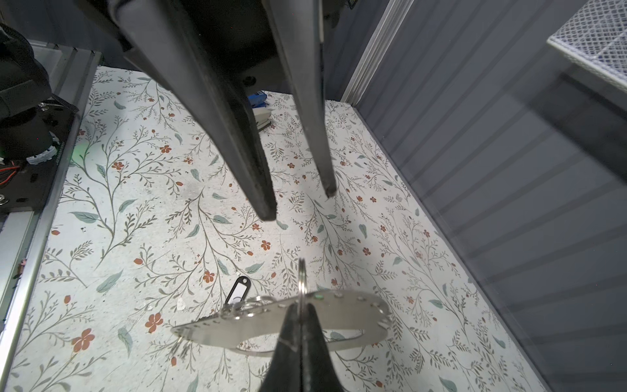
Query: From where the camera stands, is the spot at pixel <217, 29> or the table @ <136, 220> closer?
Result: The spot at pixel <217, 29>, by the look of it.
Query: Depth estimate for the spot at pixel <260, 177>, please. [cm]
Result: The camera is 8.7 cm from the spot at pixel <260, 177>.
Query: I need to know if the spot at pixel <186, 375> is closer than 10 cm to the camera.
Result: No.
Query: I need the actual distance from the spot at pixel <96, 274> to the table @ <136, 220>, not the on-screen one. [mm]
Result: Roughly 77 mm.
